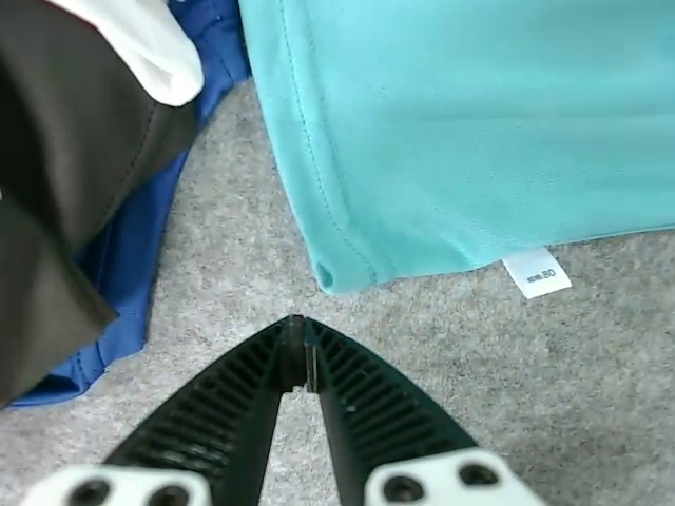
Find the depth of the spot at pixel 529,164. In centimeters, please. 15.9cm
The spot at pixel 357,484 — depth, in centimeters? 7.8cm
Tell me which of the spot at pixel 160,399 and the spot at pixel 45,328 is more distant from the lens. the spot at pixel 160,399
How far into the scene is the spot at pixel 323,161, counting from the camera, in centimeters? 16.0cm
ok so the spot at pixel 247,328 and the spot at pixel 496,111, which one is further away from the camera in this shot the spot at pixel 247,328
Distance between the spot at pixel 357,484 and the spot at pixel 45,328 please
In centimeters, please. 9.7cm
